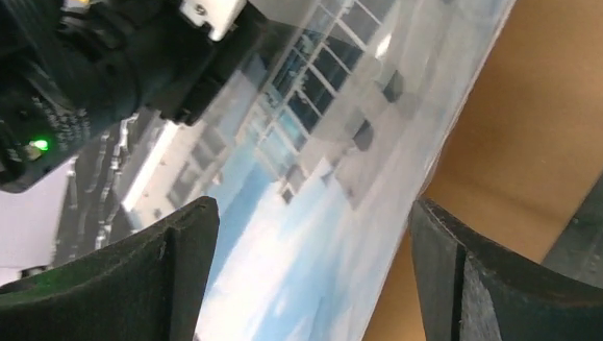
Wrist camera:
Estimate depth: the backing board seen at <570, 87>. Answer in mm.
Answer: Its depth is about 210 mm.
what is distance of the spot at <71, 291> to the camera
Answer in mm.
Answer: Roughly 75 mm from the viewpoint.
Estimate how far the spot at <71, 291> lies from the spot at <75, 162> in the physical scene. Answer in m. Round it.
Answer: Somewhere around 0.53 m.
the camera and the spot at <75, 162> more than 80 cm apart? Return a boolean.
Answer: false
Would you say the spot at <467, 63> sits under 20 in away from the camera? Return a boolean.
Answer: true
